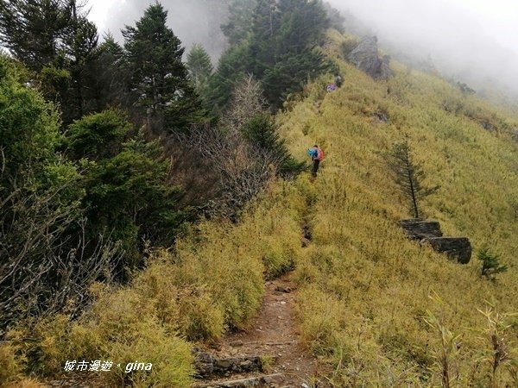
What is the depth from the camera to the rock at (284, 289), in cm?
830.5
